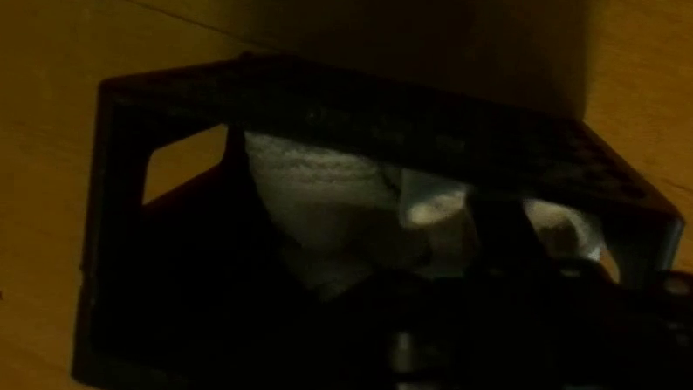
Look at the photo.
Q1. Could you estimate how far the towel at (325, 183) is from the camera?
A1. Approx. 8.4 inches

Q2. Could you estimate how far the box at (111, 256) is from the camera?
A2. Approx. 7.4 inches

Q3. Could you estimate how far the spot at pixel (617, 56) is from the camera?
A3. Approx. 9.8 inches

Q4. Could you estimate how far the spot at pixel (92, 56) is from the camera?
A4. Approx. 11.6 inches

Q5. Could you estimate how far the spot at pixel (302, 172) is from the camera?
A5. Approx. 8.4 inches

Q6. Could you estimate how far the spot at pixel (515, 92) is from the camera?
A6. Approx. 10.2 inches

